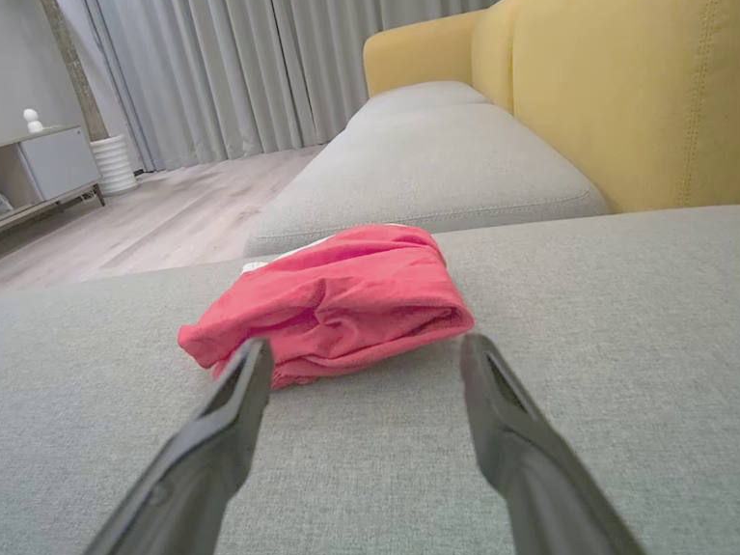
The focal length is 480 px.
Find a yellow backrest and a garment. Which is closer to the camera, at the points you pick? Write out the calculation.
Yellow backrest: pixel (738, 54), depth: about 49.2 cm
Garment: pixel (352, 300), depth: about 24.6 cm
Compare the depths: 24.6 < 49.2
Closer to the camera: garment
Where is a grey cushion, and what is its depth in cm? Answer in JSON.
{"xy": [733, 341], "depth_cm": 25.8}
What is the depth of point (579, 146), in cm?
86.6
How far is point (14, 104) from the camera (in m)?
2.783
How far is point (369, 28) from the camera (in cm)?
334.0
